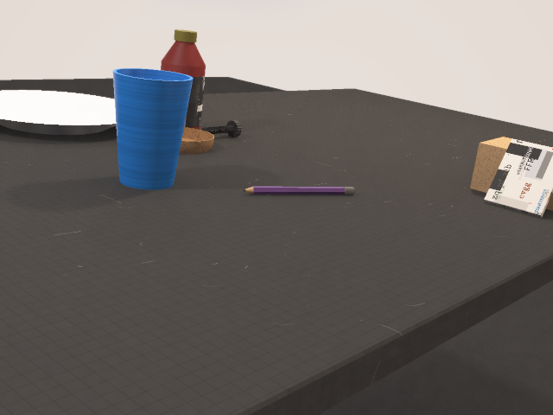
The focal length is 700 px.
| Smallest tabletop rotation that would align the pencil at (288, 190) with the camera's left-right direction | 21° |
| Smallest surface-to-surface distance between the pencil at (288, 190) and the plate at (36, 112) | 0.24 meters |
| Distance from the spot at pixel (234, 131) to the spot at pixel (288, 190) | 0.27 meters |
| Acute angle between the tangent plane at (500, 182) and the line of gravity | 37° |
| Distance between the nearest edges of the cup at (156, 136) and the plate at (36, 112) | 0.14 meters |
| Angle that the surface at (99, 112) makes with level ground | 18° |
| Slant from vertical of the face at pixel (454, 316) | 0° |
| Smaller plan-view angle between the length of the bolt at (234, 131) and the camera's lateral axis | 47° |
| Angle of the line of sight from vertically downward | 73° |
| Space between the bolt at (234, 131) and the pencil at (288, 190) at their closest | 0.24 meters |
